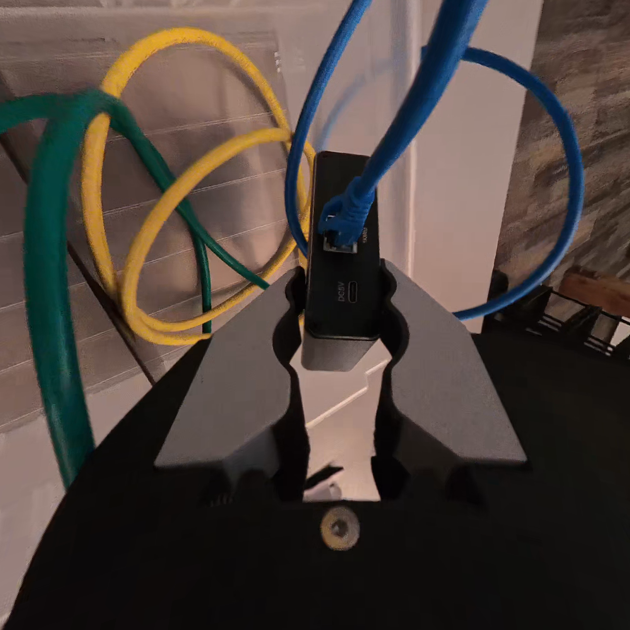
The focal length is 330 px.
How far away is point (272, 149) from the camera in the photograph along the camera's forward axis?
21.7cm

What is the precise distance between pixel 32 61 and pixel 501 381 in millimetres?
222

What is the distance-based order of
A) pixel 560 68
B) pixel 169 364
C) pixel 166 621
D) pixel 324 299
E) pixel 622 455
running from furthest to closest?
pixel 560 68 > pixel 622 455 > pixel 169 364 > pixel 324 299 > pixel 166 621

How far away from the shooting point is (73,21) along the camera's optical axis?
0.427 feet

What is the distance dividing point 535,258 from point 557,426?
7.986 feet

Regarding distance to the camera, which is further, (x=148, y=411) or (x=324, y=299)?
(x=324, y=299)

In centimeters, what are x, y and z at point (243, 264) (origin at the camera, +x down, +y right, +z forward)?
(-3.8, -5.0, 24.7)

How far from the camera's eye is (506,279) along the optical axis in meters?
1.781

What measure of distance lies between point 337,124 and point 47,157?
196mm

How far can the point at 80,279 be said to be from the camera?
0.663ft

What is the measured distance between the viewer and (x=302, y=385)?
234 millimetres

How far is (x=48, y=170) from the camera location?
2.69 inches

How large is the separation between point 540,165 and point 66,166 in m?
2.076

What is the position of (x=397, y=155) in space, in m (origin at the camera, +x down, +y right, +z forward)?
(-0.037, 0.020, 0.073)

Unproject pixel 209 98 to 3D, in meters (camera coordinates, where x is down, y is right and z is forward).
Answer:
(-0.123, -0.058, 0.187)

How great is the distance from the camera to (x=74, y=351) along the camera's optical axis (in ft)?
0.237

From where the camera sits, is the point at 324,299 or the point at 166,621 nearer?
the point at 166,621

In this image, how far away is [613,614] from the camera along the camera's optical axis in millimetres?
42

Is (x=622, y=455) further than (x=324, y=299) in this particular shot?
Yes

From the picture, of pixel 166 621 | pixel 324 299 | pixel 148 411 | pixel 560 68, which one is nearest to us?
pixel 166 621

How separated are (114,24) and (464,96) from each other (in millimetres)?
264

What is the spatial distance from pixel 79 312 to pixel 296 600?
0.216 meters

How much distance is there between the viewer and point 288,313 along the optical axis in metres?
0.106
